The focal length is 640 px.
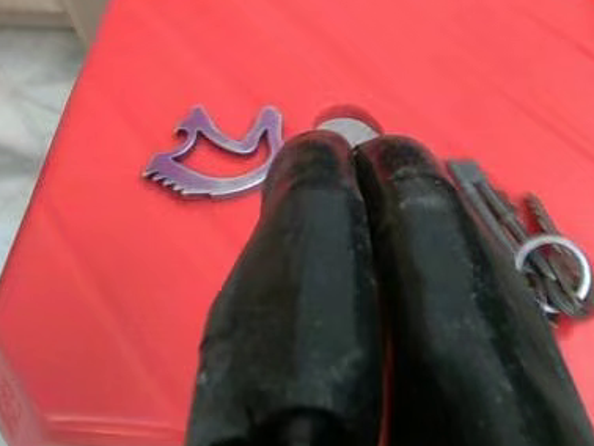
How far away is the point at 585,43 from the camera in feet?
0.943

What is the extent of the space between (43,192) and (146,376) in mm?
89

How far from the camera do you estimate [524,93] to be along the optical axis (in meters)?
0.273

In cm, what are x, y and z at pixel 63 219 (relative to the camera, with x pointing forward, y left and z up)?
(25.0, 9.0, 0.2)

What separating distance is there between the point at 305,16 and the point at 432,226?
255 millimetres

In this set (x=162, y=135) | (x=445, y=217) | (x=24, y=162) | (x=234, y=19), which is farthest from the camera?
(x=24, y=162)

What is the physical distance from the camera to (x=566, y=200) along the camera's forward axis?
247mm

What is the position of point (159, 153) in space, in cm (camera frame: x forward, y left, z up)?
(25.9, 5.6, 2.9)

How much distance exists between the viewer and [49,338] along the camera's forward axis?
0.752ft

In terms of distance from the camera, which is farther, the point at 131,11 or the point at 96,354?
the point at 131,11

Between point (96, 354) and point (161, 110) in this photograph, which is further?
point (161, 110)

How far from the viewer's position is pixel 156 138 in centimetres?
26.6

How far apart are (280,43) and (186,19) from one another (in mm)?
50

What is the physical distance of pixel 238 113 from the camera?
272 mm

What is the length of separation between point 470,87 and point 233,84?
106 millimetres

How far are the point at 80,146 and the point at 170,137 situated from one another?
3.7 centimetres

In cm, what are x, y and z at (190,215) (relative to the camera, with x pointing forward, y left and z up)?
(24.7, 4.1, 0.3)

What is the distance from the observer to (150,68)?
287 millimetres

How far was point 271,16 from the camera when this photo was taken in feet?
0.989

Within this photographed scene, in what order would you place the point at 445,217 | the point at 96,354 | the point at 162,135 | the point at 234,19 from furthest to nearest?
1. the point at 234,19
2. the point at 162,135
3. the point at 96,354
4. the point at 445,217

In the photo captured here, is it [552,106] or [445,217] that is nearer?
[445,217]

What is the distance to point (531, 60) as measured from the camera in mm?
283

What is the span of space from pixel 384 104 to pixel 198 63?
8.7 cm
